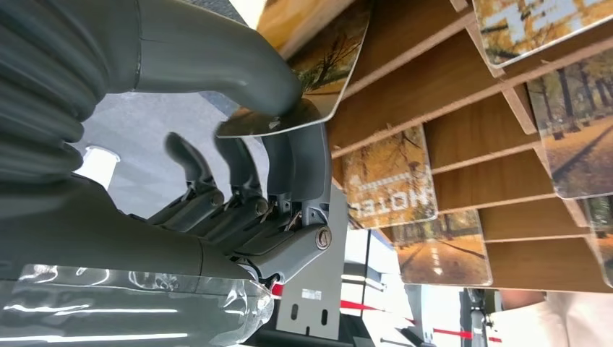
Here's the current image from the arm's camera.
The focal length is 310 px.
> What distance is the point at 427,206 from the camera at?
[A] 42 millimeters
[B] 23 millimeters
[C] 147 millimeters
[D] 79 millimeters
[C] 147 millimeters
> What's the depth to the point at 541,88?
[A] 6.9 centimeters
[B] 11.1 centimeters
[B] 11.1 centimeters
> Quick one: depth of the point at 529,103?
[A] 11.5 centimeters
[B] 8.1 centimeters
[A] 11.5 centimeters
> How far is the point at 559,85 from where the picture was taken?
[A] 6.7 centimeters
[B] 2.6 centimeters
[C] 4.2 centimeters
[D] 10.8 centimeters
[D] 10.8 centimeters
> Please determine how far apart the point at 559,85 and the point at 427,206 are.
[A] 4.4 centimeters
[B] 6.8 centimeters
[B] 6.8 centimeters
